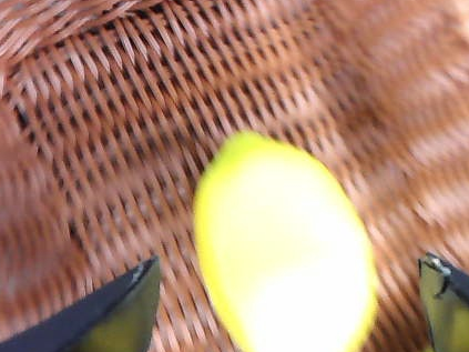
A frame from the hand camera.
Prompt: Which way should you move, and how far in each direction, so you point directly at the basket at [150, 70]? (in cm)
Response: Translate 6.0 cm to the left and 3.6 cm up.

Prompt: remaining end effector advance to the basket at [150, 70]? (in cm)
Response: 10.7 cm in the pointing direction.

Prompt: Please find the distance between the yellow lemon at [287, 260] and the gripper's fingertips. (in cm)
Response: The fingertips are 3.2 cm from the yellow lemon at [287, 260].

